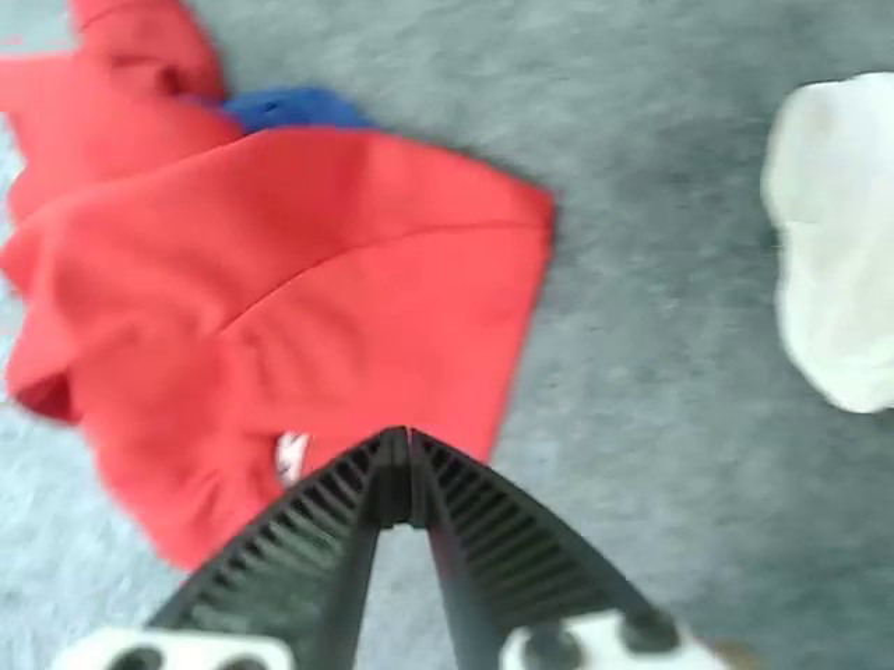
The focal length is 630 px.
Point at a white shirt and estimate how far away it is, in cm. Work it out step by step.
Position in the image: (840, 265)
Edge pixels: (826, 83), (826, 399)
Size in pixels = 399 − 83 = 316 px
True size ≈ 11.4 cm
Distance = focal length × true size / size in pixels = 630 × 11.4 / 316 = 22.7 cm
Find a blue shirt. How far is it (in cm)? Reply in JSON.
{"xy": [292, 109], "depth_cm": 25.7}
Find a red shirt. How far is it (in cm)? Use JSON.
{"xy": [280, 292], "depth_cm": 21.7}
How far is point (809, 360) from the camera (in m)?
0.23
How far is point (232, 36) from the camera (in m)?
0.27
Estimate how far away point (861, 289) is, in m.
0.23
